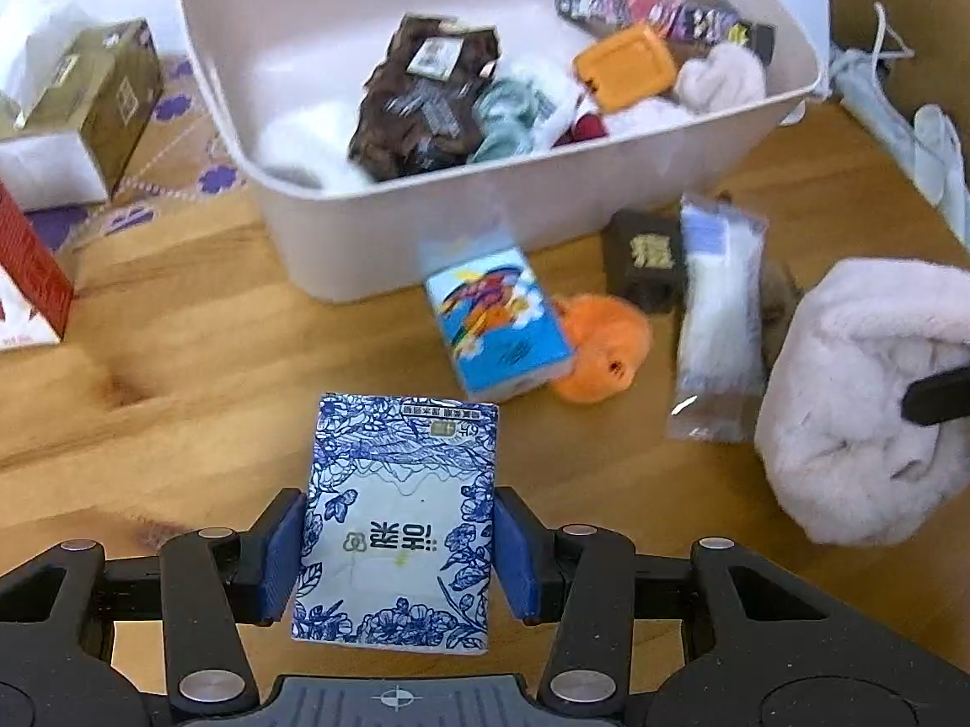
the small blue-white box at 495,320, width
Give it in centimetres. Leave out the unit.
4.8
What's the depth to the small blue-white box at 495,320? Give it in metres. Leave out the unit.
0.270
